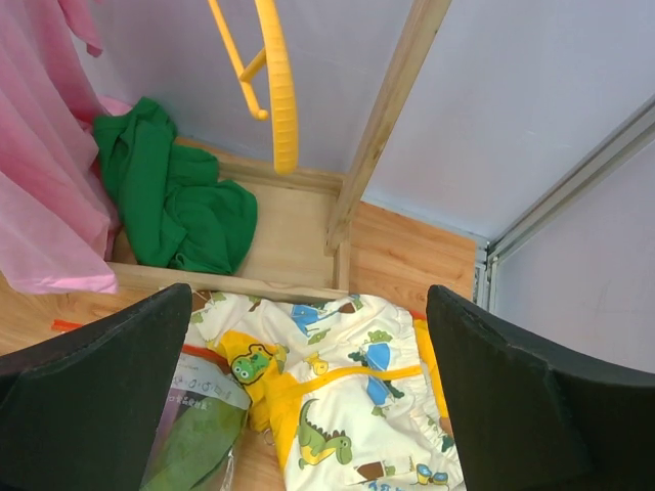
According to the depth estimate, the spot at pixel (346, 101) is 59.7 centimetres from the camera.
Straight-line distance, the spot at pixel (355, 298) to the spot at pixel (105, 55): 54.9 centimetres.
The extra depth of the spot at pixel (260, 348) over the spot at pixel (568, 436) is 45.9 centimetres.
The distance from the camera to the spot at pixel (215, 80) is 61.7 centimetres.
